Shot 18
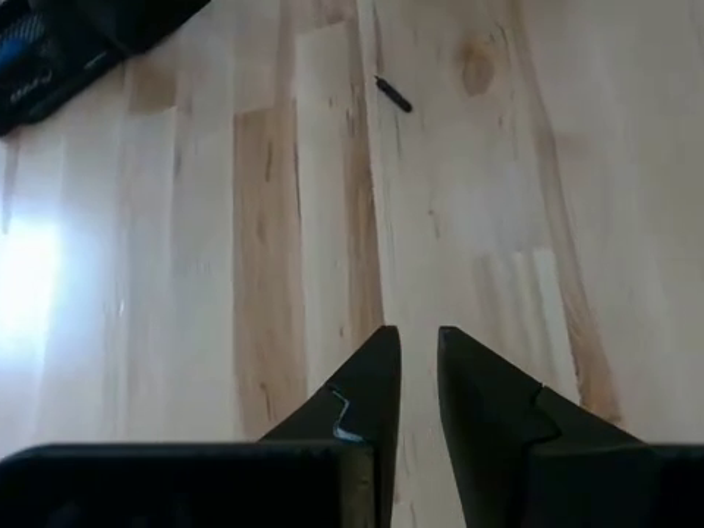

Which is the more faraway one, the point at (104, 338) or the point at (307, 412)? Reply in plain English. The point at (104, 338) sits farther back.
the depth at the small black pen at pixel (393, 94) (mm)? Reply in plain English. Roughly 273 millimeters.
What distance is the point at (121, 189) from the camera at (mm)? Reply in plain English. Looks like 324 millimeters.
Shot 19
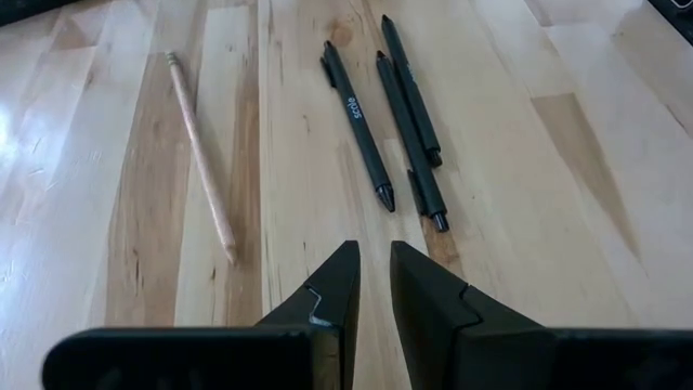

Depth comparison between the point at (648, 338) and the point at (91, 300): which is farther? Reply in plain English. The point at (91, 300) is farther.
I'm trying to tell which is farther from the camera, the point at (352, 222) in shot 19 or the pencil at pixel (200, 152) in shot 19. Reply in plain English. The pencil at pixel (200, 152) in shot 19.
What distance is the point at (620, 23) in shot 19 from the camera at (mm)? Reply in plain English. It's roughly 264 millimeters from the lens.
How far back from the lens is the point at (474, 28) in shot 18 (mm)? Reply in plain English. Its depth is about 269 millimeters.
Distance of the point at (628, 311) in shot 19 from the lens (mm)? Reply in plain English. Approximately 158 millimeters.
